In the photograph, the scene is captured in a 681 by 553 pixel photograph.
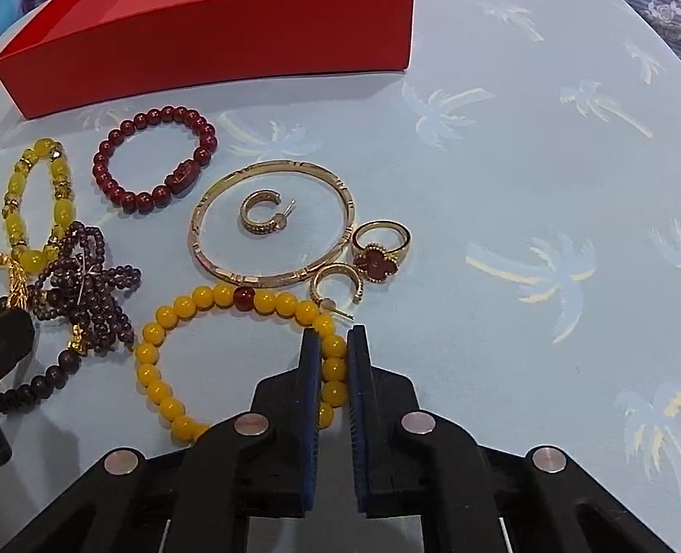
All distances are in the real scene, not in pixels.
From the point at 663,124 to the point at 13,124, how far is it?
404 millimetres

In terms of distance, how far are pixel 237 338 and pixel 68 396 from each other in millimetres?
69

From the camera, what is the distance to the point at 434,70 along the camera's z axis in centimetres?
19.6

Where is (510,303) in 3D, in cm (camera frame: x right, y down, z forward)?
(5.7, 1.0, 13.5)

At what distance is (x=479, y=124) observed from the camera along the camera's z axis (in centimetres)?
17.5

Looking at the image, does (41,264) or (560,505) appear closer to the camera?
(560,505)

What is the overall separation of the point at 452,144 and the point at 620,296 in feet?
0.308

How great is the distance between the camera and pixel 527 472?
6.5 centimetres

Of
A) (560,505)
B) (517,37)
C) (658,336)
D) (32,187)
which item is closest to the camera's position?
(560,505)

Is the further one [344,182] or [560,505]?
[344,182]

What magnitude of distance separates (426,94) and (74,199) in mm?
176

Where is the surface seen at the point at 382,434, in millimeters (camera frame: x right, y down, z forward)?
(8, 31, 77)

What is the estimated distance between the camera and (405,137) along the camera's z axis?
173 millimetres

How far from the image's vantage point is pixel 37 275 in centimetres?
14.6

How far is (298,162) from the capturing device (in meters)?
0.165

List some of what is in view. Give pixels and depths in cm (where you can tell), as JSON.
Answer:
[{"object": "red clover", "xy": [377, 250], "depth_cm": 14.0}, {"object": "round pale-blue table", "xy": [571, 162], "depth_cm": 16.3}, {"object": "hoop earring", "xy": [259, 213]}, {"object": "orange bead bracelet", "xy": [147, 352]}, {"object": "thin gold bangle", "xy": [264, 173]}]

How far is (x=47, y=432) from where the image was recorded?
118 millimetres

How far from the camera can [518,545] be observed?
5.9 cm
